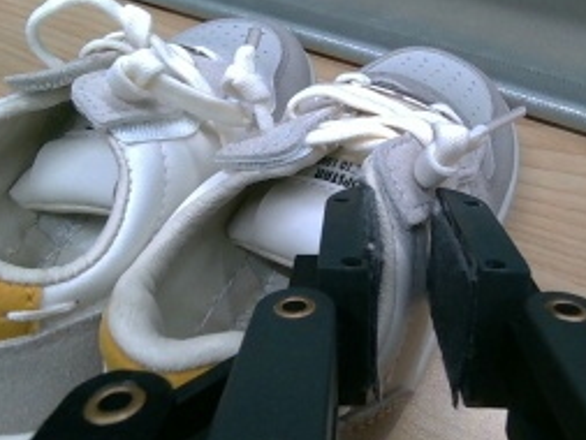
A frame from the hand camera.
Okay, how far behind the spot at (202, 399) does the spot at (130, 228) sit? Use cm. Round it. 3 cm
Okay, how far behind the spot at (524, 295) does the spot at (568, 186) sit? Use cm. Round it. 10 cm
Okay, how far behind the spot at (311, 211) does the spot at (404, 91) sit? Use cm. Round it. 3 cm
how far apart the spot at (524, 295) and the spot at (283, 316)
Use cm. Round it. 3 cm
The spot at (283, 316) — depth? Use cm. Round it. 7 cm
